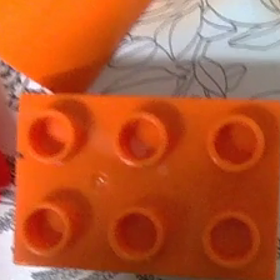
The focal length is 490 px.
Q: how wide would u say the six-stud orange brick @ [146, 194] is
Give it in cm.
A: 3.1 cm
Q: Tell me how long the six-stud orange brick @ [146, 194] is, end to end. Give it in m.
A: 0.047 m
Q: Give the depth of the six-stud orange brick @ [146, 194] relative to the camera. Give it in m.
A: 0.086 m
